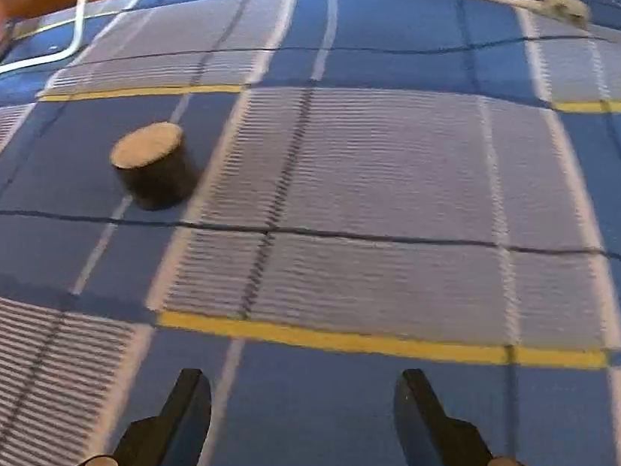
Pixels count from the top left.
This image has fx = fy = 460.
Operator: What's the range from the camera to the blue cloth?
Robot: 18.4 cm
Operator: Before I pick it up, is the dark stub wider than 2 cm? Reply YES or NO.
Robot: YES
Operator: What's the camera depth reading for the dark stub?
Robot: 19.2 cm
